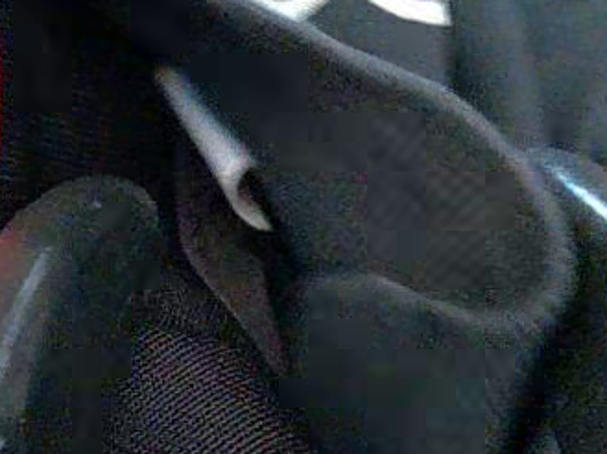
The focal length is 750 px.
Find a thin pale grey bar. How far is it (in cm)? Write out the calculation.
Pixel: (214, 150)
Opposite edges: (173, 69), (270, 230)
Apparent size = √((270 - 173)² + (230 - 69)²) = 188 px
Real size ≈ 2.6 cm
Distance from the camera = focal length × real size / apparent size = 750 × 2.6 / 188 = 10.4 cm
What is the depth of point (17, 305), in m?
0.067
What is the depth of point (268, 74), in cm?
9.1
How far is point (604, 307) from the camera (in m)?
0.073
